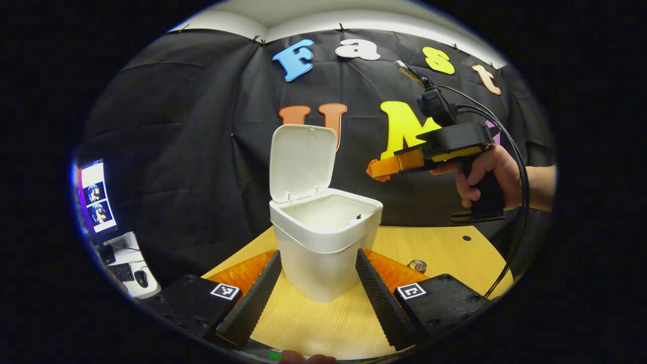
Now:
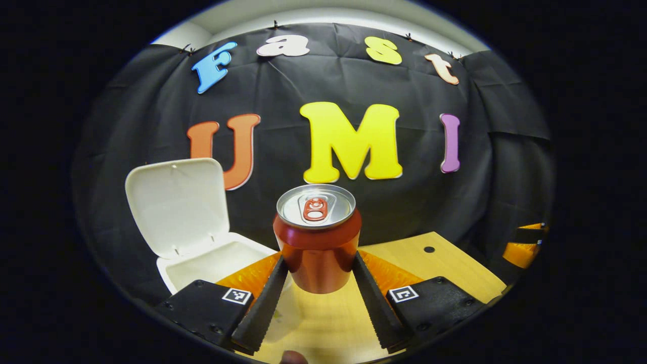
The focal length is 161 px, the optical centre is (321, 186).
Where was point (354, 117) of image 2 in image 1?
[421, 116]
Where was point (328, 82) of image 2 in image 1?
[400, 85]
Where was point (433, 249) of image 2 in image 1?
[470, 239]
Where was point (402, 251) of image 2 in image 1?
[446, 236]
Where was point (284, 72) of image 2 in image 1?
[363, 72]
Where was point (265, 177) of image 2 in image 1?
[348, 154]
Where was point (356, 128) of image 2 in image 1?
[422, 125]
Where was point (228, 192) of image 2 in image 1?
hidden
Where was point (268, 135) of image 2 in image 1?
[353, 122]
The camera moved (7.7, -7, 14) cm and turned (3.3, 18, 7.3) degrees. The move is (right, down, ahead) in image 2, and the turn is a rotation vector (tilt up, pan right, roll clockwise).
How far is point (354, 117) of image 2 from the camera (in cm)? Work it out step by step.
In image 1: (421, 116)
Lens distortion: too large to triangulate
Depth ≈ 49.1 cm
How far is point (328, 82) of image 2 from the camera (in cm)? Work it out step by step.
In image 1: (400, 85)
Lens distortion: too large to triangulate
Depth ≈ 46.5 cm
